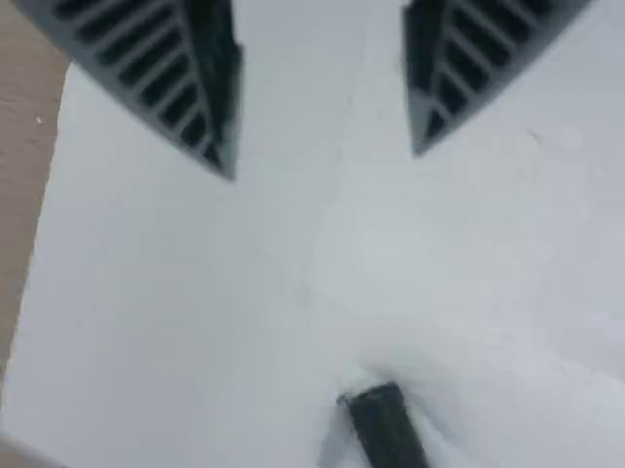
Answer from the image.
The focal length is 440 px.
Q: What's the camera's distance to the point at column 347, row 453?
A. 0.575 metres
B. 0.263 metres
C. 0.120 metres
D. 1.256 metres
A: B. 0.263 metres
